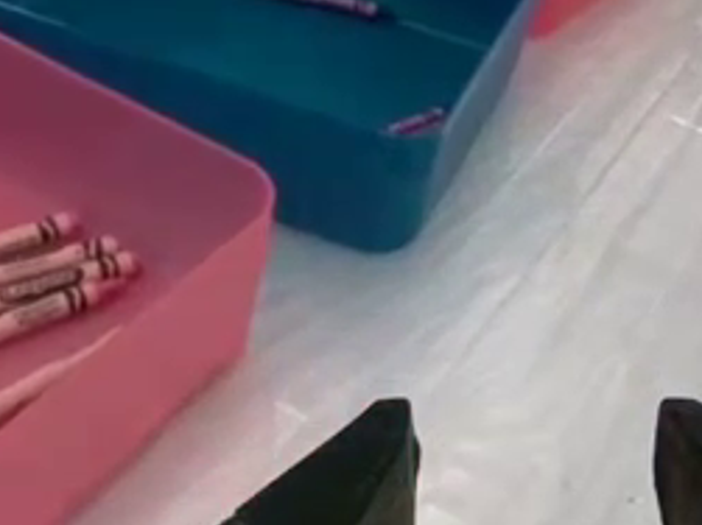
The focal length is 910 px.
### How far does the point at (15, 65) sit from the point at (107, 26) (centimetres)? Reply in plain English.
About 13.7 centimeters, straight-line.

### Estimate the distance from the camera to the point at (353, 314). (in centimetres) Reply in plain English.
About 34.9 centimeters from the camera.

### How far is the point at (323, 146) from me, looking through this camera (centimetres)? Reply in plain English.
About 34.4 centimeters from the camera.

### Which is further off, the point at (107, 26) or the point at (15, 65)? Reply in plain English.
My answer is the point at (107, 26).

### I want to know how far the point at (90, 322) is from the camera. (in centimetres) Reply in plain English.
33.3 centimeters or so.

